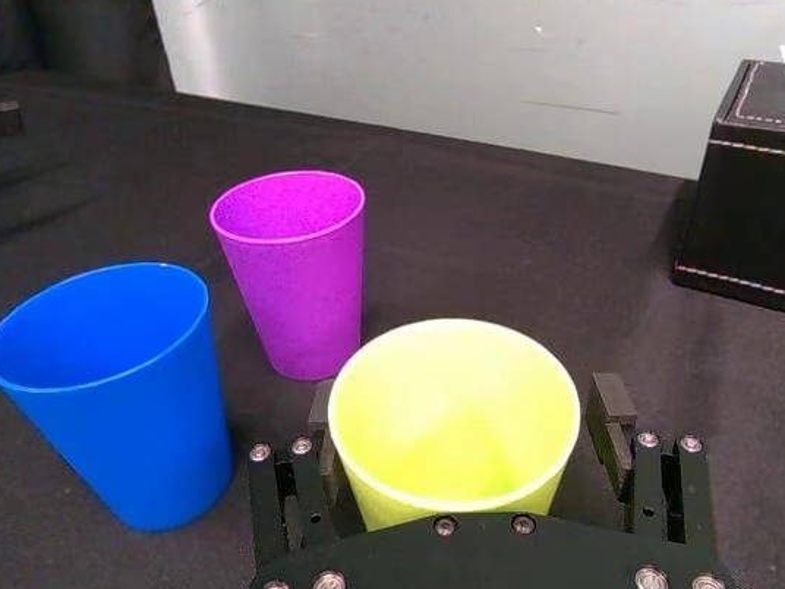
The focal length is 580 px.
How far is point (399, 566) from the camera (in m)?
0.116
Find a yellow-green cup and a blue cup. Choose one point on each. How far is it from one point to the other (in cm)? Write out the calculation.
Yellow-green cup: pixel (453, 412), depth ≈ 18.5 cm
Blue cup: pixel (106, 359), depth ≈ 21.0 cm
Gap in the image plane ≈ 12.7 cm
Depth gap = 21.0 - 18.5 = 2.5 cm
Straight-line distance = √(gap in the image plane² + depth gap²) = √(12.7² + 2.5²) = 12.9 cm
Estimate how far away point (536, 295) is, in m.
0.319
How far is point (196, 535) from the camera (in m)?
0.204
